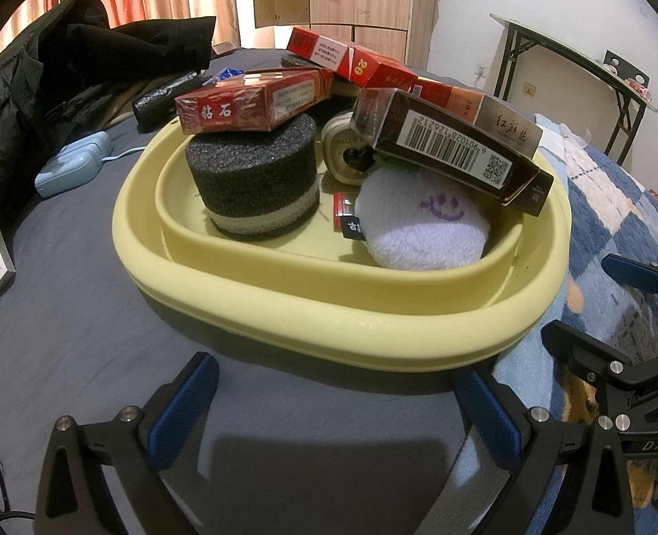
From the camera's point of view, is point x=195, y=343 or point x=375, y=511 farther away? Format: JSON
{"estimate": "point x=195, y=343"}
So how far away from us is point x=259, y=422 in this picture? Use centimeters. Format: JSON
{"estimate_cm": 9.8}
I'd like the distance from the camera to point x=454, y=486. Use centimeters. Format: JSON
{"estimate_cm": 7.8}
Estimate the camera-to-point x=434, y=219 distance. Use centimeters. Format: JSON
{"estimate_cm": 11.1}
